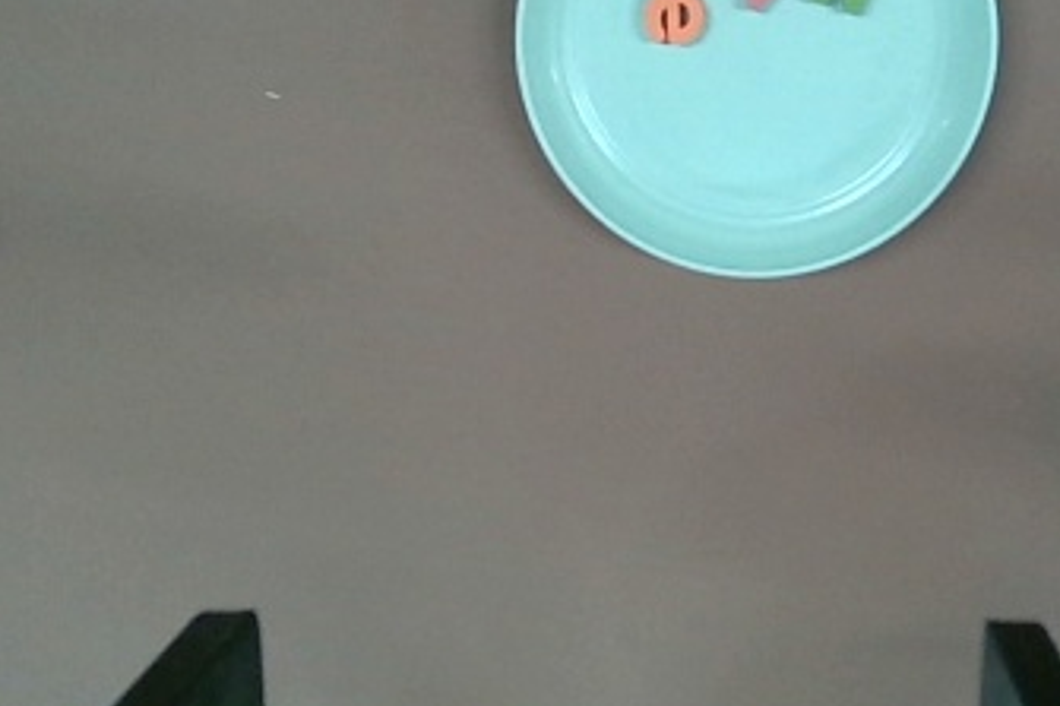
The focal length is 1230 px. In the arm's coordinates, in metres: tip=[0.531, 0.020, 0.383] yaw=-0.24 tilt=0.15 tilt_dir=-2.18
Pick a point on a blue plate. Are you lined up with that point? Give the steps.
Blue plate: at (773, 147)
Spot straight below the gripper: (727, 112)
Gap right in the picture ≈ 0.019 m
Gap up in the picture ≈ -0.016 m
Picture right, in the arm's axes = (cos(yaw), sin(yaw)) = (cos(-0.24), sin(-0.24)) = (0.971, -0.238)
Picture up, in the arm's axes = (-sin(yaw), cos(yaw)) = (0.238, 0.971)
Move = gap right * picture right + gap up * picture up = 0.019 * (0.971, -0.238) + (-0.016) * (0.238, 0.971) = (0.015, -0.020) m
Target = tip + move = (0.531, 0.020) + (0.015, -0.020) = (0.546, 0.000) m
Distance to move = sqrt(0.015^2 + (-0.020)^2) = 0.025 m
Lined up (within 0.02 m)? 0.025 >= 0.02, so no
